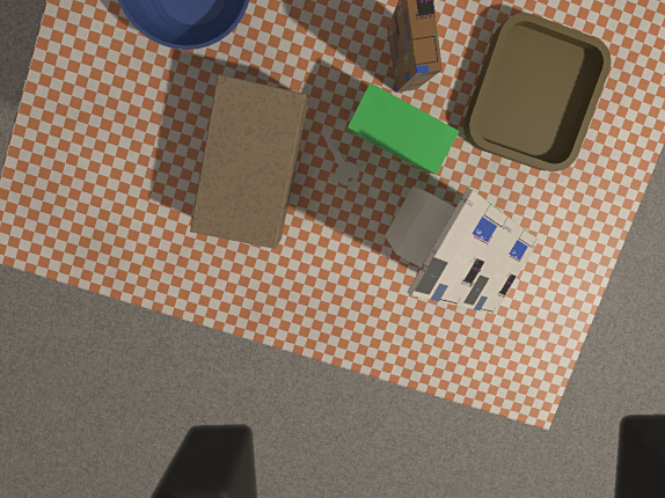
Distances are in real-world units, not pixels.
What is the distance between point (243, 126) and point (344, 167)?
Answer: 9.4 cm.
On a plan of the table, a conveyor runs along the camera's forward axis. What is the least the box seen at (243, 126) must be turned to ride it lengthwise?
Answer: 11 degrees.
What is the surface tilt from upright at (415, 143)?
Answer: 90 degrees.
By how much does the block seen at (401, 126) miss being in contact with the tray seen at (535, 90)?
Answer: 1.6 cm.
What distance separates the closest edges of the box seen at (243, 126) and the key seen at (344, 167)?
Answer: 1.6 cm.
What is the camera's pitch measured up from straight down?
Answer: 10 degrees.
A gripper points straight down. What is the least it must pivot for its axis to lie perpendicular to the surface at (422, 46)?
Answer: 0 degrees.
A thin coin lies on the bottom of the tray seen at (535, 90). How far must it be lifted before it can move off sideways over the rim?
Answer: 1.6 cm.
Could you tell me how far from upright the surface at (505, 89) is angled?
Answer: 90 degrees.
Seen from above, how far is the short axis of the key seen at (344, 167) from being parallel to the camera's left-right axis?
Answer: 38 degrees.
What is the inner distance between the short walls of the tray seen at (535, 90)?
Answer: 9.9 cm.
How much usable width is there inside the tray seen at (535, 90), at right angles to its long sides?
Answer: 8.3 cm.
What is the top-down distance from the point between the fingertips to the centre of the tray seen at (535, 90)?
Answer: 18.0 cm.
